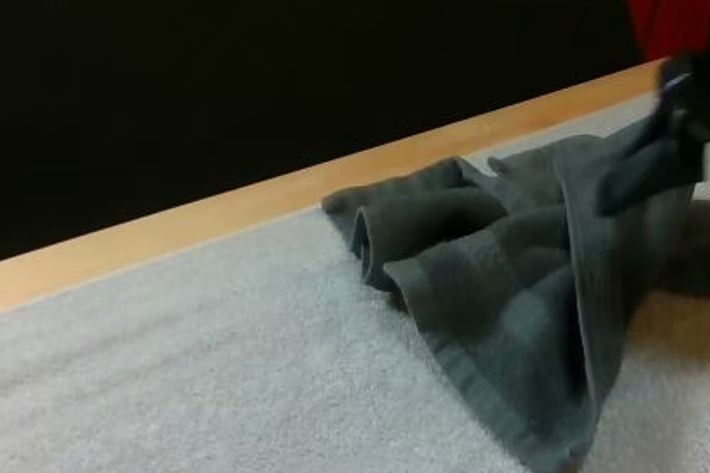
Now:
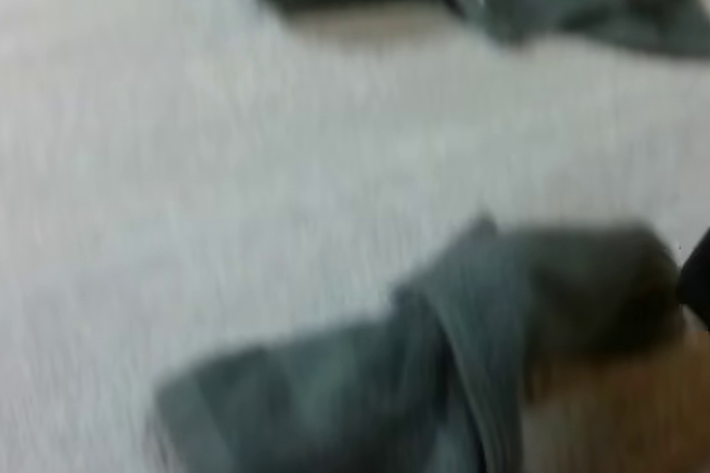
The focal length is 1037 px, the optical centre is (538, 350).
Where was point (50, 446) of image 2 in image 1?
out of view
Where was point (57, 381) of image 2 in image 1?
out of view
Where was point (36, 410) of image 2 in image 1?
out of view
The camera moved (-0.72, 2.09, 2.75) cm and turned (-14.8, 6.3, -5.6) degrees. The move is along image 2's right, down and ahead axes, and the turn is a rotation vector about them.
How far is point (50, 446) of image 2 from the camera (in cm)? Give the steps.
Same point in image 1: out of view, so can't triangulate
Depth ~ 38.0 cm
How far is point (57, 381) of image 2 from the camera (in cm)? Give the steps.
Same point in image 1: out of view, so can't triangulate
Depth ~ 39.8 cm
